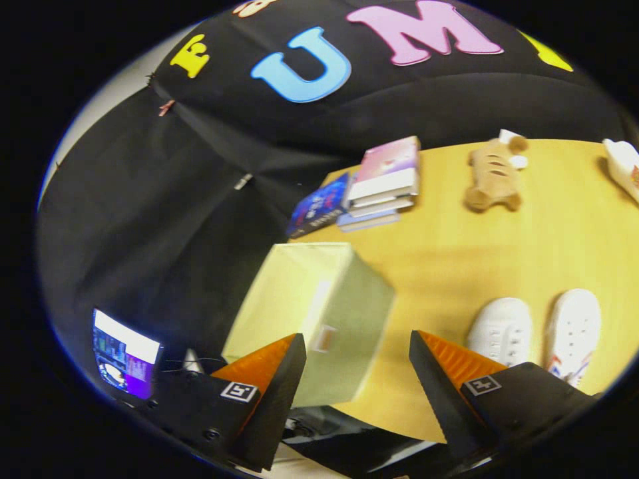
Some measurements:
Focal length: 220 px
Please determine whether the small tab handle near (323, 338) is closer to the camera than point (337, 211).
yes

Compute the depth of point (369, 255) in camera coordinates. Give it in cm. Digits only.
47.7

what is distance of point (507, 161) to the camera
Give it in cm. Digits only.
29.8

